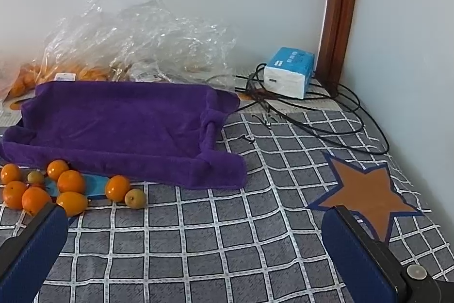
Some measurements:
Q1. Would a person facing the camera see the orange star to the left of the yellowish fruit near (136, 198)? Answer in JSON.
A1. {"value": "yes"}

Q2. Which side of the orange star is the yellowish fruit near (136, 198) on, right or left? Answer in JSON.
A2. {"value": "left"}

